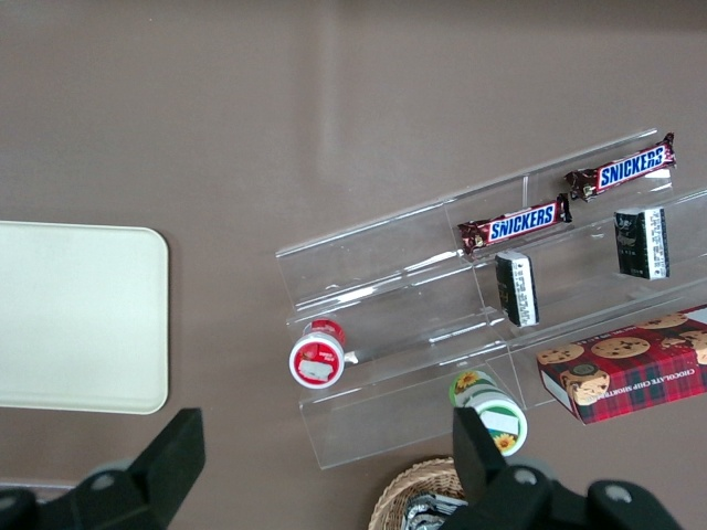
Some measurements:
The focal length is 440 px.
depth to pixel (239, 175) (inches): 22.7
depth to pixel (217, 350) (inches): 23.6
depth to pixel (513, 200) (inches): 22.6
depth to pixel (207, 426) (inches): 24.0
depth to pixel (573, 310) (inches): 22.6
